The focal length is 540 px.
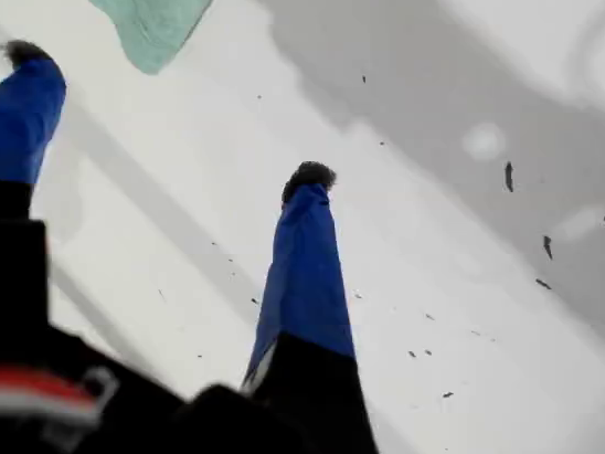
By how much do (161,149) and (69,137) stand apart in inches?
2.96

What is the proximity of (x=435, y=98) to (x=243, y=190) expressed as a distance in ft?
0.359

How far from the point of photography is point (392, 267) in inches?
9.31

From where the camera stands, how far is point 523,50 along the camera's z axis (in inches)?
6.78

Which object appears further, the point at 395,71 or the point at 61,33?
the point at 61,33

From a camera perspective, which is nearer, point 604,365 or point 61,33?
point 604,365

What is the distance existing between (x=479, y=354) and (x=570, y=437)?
0.052 meters

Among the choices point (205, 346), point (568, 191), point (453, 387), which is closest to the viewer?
point (568, 191)

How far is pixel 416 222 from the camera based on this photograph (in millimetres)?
220

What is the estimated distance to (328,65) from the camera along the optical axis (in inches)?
8.18

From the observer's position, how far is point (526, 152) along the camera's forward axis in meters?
0.187

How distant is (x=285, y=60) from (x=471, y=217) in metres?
0.096

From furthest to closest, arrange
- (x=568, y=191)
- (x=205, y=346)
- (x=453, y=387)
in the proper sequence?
(x=205, y=346) > (x=453, y=387) > (x=568, y=191)

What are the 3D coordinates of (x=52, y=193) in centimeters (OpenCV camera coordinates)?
(-16.9, -2.2, 36.3)

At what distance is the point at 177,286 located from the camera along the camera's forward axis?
1.112 ft

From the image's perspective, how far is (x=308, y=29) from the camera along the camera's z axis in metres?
0.206

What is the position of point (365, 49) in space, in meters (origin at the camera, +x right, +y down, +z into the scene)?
(0.023, -0.065, 0.197)

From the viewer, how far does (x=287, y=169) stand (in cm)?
24.3

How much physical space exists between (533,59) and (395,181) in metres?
0.066

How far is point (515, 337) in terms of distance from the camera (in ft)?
0.741

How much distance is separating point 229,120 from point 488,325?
0.476 ft

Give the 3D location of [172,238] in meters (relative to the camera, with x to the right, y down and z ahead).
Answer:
(-0.077, 0.007, 0.318)
